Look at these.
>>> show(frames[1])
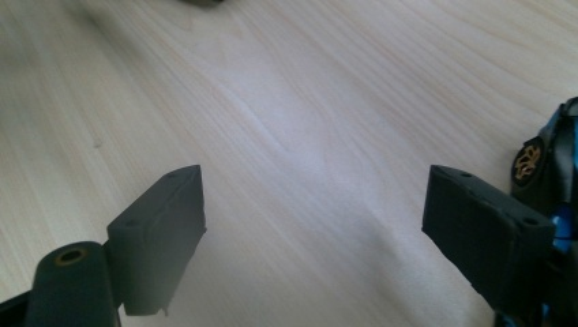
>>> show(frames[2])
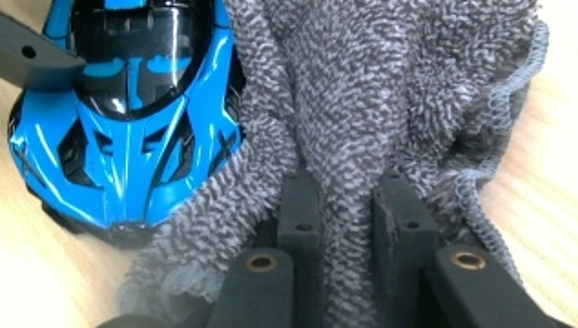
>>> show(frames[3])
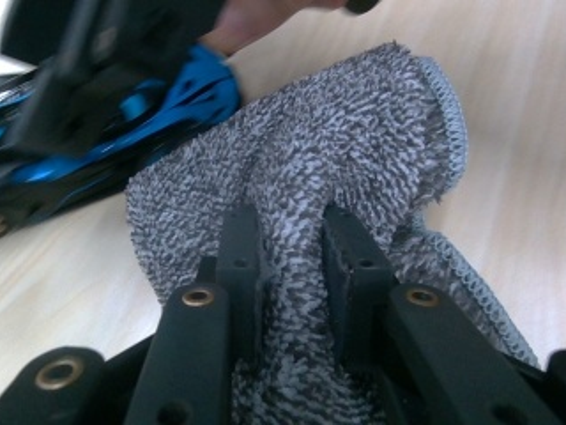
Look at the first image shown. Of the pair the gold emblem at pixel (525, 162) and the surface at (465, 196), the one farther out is the gold emblem at pixel (525, 162).
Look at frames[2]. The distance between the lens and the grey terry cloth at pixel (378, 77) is 8.4 centimetres.
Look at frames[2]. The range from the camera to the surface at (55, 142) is 12.0 centimetres.
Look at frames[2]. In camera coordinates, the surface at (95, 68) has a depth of 12.3 centimetres.
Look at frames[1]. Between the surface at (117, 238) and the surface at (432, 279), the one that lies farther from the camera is the surface at (432, 279).
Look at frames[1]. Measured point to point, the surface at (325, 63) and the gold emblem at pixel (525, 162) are 11.4 centimetres apart.
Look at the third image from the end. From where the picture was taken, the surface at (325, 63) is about 17.8 centimetres away.
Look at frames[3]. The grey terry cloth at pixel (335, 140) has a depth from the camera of 9.0 centimetres.
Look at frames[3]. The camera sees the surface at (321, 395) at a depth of 7.4 centimetres.
